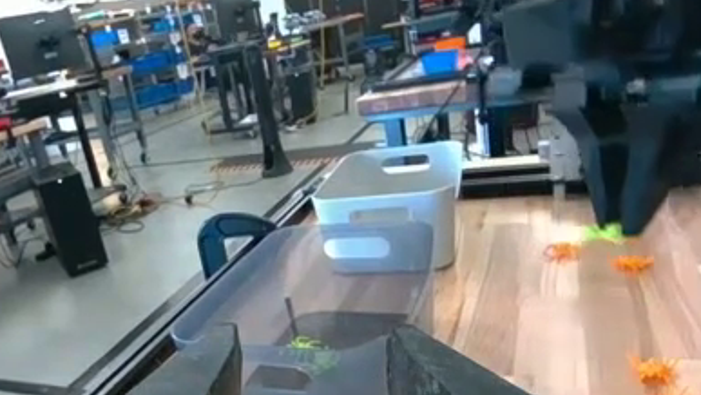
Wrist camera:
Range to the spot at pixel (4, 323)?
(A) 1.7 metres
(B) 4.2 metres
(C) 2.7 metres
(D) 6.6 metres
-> C
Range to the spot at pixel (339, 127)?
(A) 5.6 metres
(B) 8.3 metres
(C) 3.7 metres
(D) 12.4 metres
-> A
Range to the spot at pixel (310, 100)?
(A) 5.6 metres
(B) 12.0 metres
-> A
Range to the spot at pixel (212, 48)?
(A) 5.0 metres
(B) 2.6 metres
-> A
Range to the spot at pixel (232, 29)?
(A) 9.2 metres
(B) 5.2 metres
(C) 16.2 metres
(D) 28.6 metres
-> B
